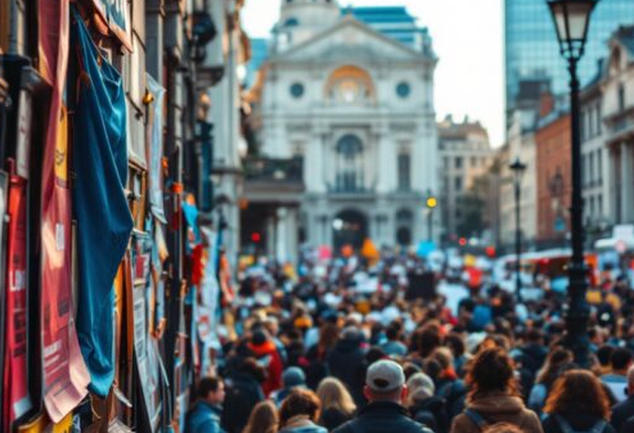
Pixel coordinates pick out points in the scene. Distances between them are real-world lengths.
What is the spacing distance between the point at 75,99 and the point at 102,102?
0.60 ft

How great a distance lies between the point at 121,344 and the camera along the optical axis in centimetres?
734

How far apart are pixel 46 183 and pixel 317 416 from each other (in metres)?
3.88

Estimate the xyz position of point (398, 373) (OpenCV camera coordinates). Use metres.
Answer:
(0.38, 0.75, 6.67)

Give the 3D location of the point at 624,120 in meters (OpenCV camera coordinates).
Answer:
(13.89, -4.36, 64.13)

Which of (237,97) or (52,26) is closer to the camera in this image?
(52,26)

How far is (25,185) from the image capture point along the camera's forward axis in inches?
178

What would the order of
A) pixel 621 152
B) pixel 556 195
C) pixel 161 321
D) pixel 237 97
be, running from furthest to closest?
pixel 556 195 → pixel 621 152 → pixel 237 97 → pixel 161 321

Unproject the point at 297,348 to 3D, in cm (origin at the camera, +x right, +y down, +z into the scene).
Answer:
(-22, 151, 1599)

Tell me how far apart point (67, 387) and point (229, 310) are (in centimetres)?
2150

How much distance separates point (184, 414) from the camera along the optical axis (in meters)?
13.0

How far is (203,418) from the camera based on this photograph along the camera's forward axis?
9.79 metres

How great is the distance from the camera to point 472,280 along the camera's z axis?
37.6 meters

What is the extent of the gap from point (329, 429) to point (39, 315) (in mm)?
5286

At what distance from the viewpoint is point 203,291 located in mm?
16366

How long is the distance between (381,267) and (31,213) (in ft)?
186

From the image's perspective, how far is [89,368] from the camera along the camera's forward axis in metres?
5.78

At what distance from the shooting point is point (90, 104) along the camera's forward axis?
5.79 m

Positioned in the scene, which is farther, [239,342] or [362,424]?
[239,342]

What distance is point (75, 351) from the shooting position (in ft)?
17.6

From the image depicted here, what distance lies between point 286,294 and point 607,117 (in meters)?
35.4

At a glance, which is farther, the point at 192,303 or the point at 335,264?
the point at 335,264

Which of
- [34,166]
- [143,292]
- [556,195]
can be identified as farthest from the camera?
[556,195]
